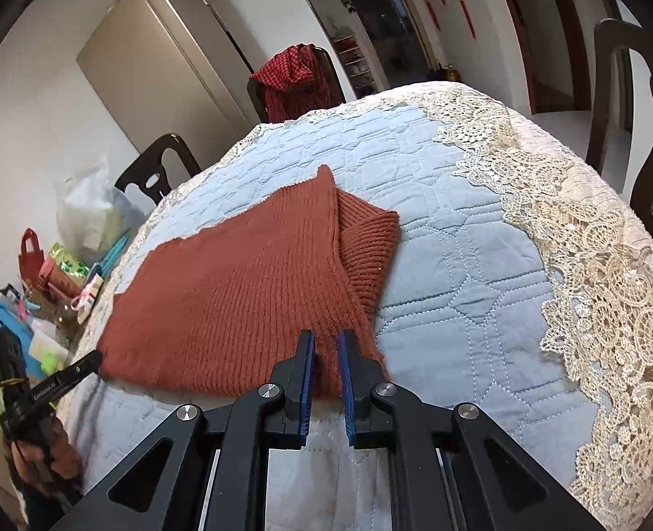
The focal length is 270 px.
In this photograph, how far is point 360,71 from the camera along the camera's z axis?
7.706 feet

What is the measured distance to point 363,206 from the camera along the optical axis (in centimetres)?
19.8

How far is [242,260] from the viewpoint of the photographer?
0.212 metres

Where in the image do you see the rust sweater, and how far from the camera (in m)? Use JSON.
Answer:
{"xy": [242, 302], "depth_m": 0.175}

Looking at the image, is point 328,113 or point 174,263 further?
point 328,113

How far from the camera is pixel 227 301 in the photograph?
7.19 inches

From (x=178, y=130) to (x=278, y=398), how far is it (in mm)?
1295

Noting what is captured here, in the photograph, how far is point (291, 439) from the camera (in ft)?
0.210

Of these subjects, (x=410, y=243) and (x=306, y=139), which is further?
(x=306, y=139)

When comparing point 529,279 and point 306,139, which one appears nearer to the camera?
point 529,279

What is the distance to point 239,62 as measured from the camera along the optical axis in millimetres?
1000

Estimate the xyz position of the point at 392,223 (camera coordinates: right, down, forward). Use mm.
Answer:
(43, -28, 171)

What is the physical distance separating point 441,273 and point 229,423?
127 millimetres

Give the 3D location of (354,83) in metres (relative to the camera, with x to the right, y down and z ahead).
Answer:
(0.314, -2.023, 2.459)

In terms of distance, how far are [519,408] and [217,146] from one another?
1264 millimetres

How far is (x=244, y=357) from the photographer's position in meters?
0.143

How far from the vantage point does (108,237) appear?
69.6cm

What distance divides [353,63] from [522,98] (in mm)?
1767
